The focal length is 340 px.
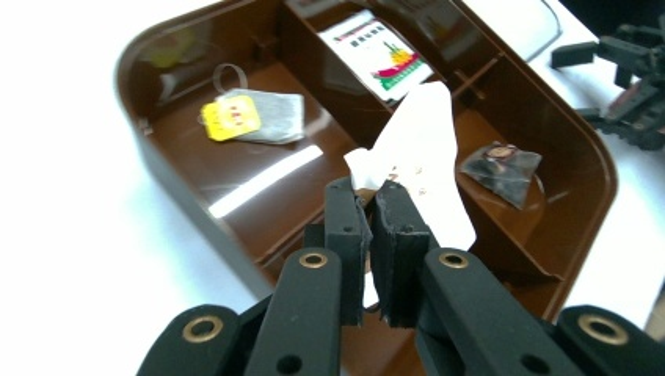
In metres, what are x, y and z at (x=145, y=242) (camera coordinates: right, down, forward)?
(-0.105, 0.030, 0.189)

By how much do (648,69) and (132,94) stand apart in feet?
1.407

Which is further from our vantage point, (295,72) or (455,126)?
(455,126)

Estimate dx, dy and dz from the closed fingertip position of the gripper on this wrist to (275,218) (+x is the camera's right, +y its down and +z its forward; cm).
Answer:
(-4.6, 1.2, 10.2)

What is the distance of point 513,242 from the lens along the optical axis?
207 millimetres

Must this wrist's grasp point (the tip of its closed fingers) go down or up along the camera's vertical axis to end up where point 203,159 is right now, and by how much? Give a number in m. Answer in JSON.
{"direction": "up", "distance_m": 0.026}

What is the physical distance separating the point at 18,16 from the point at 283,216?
0.687 ft

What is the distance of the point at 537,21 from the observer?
40.4 centimetres

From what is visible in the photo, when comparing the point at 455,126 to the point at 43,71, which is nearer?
the point at 43,71

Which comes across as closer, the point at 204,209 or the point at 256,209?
the point at 204,209

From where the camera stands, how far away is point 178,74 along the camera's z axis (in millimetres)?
210

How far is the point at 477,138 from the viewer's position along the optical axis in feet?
0.963

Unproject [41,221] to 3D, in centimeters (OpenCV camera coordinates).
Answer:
(-15.3, 1.8, 17.8)

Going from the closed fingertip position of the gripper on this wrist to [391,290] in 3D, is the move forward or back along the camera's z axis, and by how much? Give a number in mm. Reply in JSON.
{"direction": "back", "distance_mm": 36}

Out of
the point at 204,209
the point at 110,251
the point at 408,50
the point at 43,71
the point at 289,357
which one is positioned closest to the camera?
the point at 289,357

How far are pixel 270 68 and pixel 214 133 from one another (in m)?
0.073

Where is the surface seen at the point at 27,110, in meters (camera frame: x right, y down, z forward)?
(-0.177, -0.045, 0.196)

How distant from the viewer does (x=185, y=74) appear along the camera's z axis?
215 mm

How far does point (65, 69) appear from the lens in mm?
211

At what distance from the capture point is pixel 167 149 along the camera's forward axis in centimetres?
21.1

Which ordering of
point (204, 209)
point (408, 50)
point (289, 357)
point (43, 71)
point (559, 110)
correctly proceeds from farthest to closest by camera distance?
point (408, 50) → point (559, 110) → point (43, 71) → point (204, 209) → point (289, 357)

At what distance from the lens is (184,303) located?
0.184 m

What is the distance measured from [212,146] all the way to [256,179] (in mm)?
36

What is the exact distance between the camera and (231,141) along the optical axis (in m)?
0.225

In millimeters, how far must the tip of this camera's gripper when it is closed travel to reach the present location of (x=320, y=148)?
136

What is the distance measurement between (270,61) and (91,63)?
0.117m

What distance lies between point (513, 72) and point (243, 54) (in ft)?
0.683
